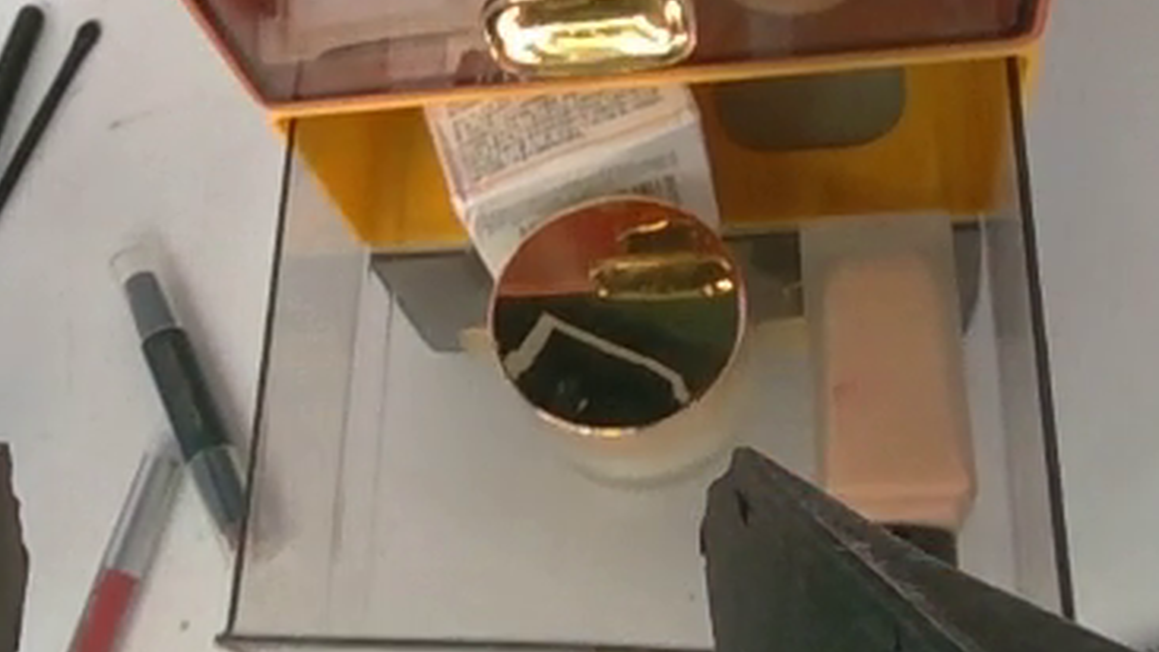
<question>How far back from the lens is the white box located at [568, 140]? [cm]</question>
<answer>30.1</answer>
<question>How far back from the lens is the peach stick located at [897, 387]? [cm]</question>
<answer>28.6</answer>
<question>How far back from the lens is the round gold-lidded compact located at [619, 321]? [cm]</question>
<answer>30.2</answer>
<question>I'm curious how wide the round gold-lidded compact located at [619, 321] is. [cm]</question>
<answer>5.5</answer>
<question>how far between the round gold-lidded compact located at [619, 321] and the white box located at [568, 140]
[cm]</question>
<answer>4.1</answer>
